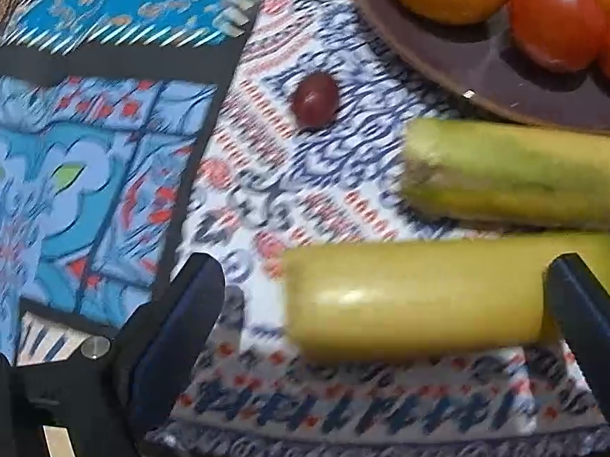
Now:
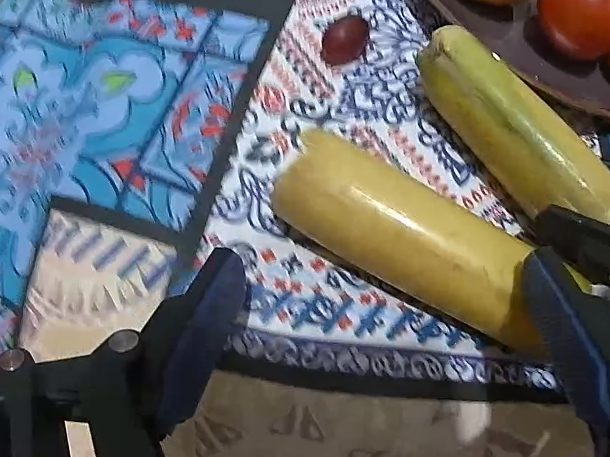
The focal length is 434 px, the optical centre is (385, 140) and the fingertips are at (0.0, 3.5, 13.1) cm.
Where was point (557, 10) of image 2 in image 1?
[531, 22]
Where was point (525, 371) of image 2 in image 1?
[520, 446]
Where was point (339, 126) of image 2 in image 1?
[293, 198]
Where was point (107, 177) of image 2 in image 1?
[63, 279]
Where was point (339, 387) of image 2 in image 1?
out of view
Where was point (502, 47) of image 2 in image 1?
[473, 74]
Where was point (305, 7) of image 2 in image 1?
[252, 62]
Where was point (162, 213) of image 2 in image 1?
[115, 313]
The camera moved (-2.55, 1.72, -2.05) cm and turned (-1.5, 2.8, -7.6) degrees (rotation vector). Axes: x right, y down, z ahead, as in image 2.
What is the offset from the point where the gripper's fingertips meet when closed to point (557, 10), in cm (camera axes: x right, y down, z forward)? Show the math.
In image 1: (531, 22)
Lens distortion: too large to triangulate
Estimated depth ≈ 19.7 cm
Right of the camera ≈ 8.6 cm
Down from the camera ≈ -6.5 cm
Offset = (right, down, depth) − fingertips = (8.6, -6.5, 19.7) − (0.0, 3.5, 13.1) = (8.6, -10.0, 6.6) cm
If I closed now, would that point be between the fingertips? no
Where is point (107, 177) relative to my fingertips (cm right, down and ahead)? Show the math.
In image 1: (63, 279)
Lens distortion: too large to triangulate
Estimated depth ≈ 13.7 cm
Right of the camera ≈ -10.4 cm
Down from the camera ≈ 1.4 cm
Offset = (right, down, depth) − fingertips = (-10.4, 1.4, 13.7) − (0.0, 3.5, 13.1) = (-10.4, -2.1, 0.6) cm
If I closed now, would that point be between the fingertips? no
